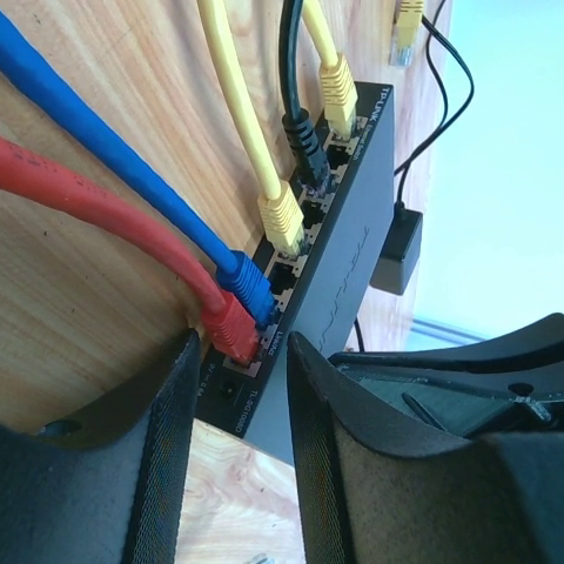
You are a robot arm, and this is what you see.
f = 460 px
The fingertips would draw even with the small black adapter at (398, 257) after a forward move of 158 mm.
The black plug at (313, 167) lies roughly 71 mm from the fingertips.
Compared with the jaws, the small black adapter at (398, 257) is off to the right.
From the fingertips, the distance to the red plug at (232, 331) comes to 14 mm.
